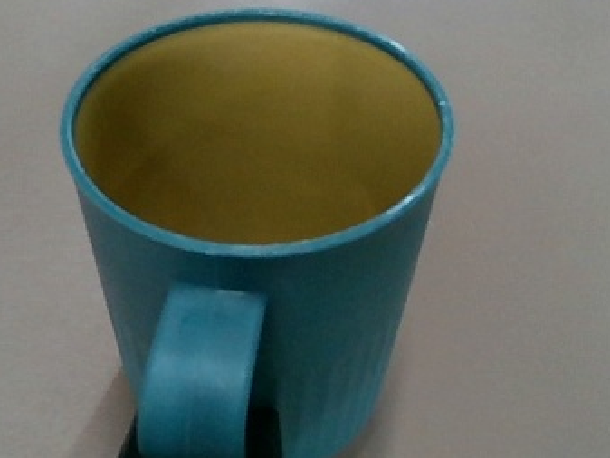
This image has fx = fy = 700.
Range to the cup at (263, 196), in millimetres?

195 mm

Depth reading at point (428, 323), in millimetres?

263 mm

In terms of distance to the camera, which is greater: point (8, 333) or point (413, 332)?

point (413, 332)

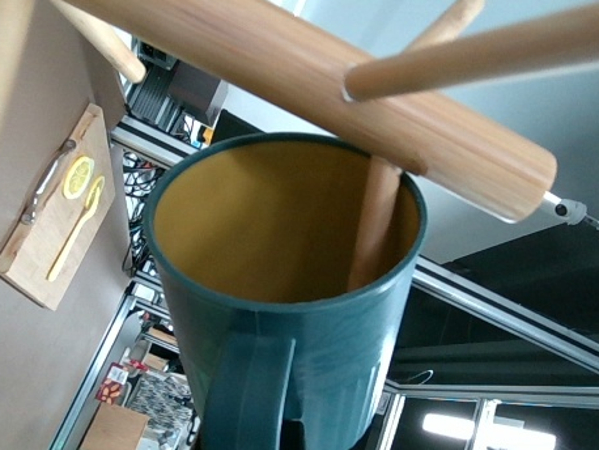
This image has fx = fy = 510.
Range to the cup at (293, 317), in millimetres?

118 mm

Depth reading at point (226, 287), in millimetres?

198 mm

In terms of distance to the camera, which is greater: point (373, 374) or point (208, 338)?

point (373, 374)

